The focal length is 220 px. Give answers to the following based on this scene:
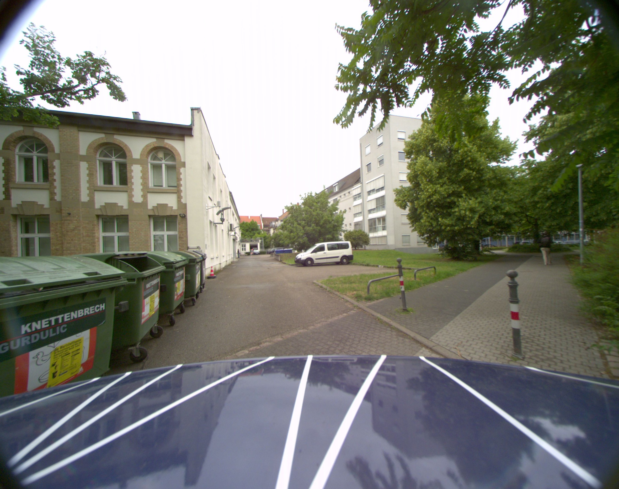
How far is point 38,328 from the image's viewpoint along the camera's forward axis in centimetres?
160

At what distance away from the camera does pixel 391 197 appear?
31.5m

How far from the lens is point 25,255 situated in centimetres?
992

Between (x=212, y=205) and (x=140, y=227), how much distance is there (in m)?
4.59

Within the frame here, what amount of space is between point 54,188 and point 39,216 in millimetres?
1382

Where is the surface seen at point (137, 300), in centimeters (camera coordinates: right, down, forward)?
(-239, 75, 300)

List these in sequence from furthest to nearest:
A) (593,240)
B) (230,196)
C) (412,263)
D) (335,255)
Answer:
(230,196)
(335,255)
(412,263)
(593,240)

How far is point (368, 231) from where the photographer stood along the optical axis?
36947 millimetres

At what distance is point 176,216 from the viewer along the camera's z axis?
1095cm

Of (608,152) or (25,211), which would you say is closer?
(608,152)

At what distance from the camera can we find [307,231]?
25.0 metres

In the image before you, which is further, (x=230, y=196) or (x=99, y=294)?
(x=230, y=196)

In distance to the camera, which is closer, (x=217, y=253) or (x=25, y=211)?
(x=25, y=211)

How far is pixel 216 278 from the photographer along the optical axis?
11.9 meters

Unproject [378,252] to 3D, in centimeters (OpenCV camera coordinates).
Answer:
(835, 72, 2679)

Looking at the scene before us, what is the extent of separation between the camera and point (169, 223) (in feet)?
37.6

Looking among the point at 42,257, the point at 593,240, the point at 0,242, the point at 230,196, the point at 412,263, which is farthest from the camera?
the point at 230,196

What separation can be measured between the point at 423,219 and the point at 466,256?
437 cm

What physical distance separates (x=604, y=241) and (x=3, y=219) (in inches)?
778

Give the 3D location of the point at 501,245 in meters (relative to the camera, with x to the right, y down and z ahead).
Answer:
(40.28, -0.37, 45.79)

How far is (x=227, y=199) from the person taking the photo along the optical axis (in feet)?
77.1

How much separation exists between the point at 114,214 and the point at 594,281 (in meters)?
15.6

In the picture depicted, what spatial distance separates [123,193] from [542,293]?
16.5m
